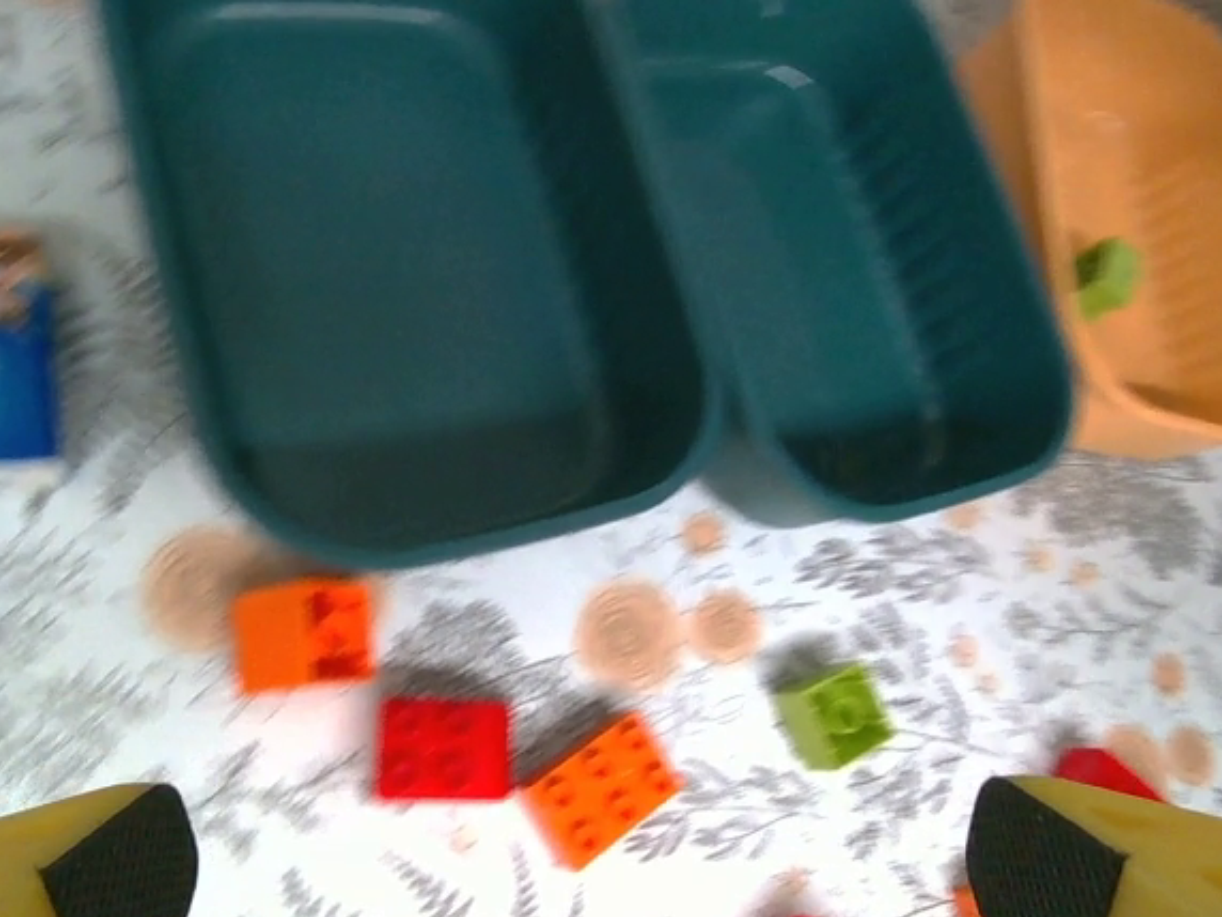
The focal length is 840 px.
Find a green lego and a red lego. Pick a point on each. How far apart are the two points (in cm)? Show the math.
Green lego: at (832, 712), depth ≈ 31.2 cm
Red lego: at (443, 747), depth ≈ 26.2 cm
Difference in the image plane ≈ 13.9 cm
Depth difference = 31.2 - 26.2 = 5.0 cm
Total distance = sqrt(difference in the image plane^2 + depth difference^2) = sqrt(13.9^2 + 5.0^2) = 14.8 cm
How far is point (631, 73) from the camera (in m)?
0.29
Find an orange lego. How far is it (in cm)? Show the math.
Pixel: (603, 787)
Opposite edges: (543, 835), (659, 749)
Apparent size = sqrt((659 - 543)^2 + (835 - 749)^2) = 144 px
Real size ≈ 4.9 cm
Depth = focal length * real size / apparent size = 840 * 4.9 / 144 = 28.6 cm
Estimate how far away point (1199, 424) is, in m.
0.35
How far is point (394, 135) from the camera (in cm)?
32.4
